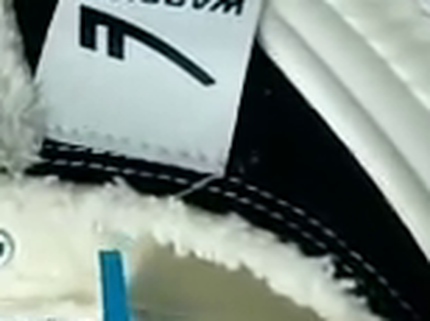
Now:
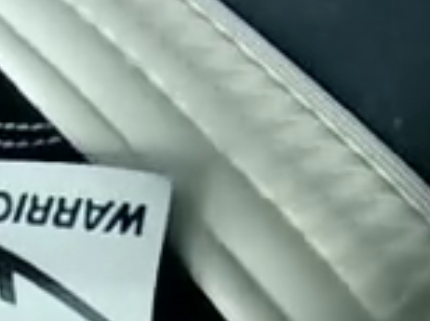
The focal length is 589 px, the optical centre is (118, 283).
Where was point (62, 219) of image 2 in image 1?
[173, 0]
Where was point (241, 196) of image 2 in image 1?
out of view
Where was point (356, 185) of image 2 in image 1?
[406, 8]
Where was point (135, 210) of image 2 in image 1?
out of view
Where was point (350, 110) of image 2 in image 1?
out of view
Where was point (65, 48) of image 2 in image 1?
out of view
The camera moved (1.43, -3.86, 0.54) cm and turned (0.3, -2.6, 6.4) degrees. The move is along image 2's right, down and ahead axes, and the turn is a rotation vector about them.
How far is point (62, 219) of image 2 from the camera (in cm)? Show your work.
In image 1: (173, 0)
Lens distortion: too large to triangulate
Depth by eye ≈ 7.8 cm
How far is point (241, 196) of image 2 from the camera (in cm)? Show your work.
In image 1: out of view, so can't triangulate
Depth by eye ≈ 8.0 cm
